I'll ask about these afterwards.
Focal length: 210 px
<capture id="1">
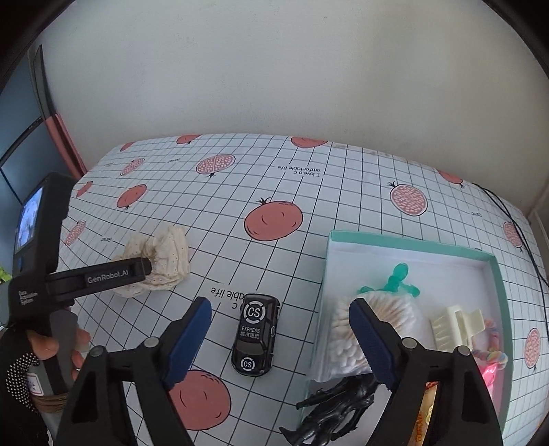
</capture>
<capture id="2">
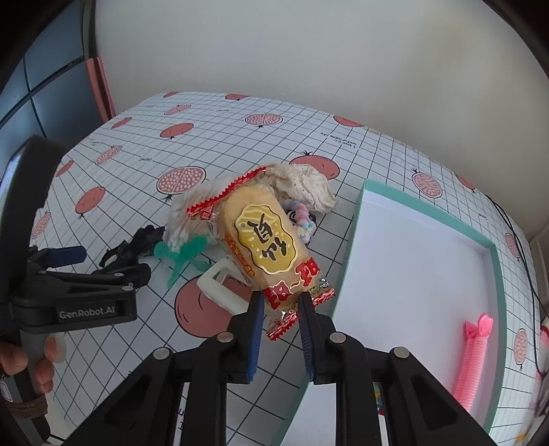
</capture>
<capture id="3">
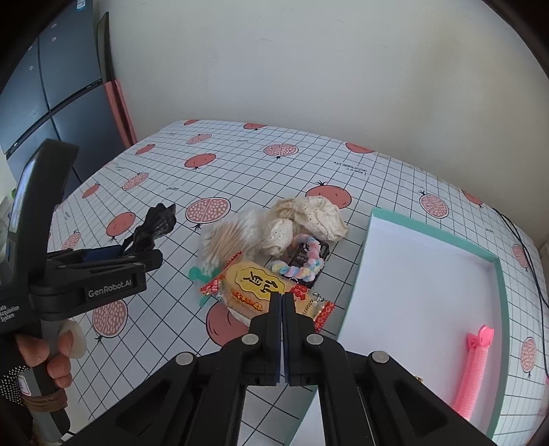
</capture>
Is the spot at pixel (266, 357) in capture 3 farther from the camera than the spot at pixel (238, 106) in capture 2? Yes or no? No.
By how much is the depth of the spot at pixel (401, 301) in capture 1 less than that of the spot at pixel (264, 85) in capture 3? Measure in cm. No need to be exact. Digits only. 35
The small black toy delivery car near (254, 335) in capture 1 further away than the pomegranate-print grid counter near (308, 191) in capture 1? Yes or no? No.
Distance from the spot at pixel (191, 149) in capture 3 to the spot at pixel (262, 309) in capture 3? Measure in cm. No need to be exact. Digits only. 47
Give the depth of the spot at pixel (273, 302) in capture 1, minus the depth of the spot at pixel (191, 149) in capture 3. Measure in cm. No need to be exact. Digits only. -29
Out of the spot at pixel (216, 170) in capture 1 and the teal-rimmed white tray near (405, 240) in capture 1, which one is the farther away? spot at pixel (216, 170) in capture 1
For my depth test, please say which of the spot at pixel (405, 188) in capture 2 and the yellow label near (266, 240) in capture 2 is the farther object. spot at pixel (405, 188) in capture 2
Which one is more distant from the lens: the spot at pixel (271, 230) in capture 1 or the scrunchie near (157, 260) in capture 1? spot at pixel (271, 230) in capture 1
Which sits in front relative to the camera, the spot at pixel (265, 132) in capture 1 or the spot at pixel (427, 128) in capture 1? spot at pixel (427, 128) in capture 1
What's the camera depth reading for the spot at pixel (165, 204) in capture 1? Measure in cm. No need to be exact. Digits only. 29
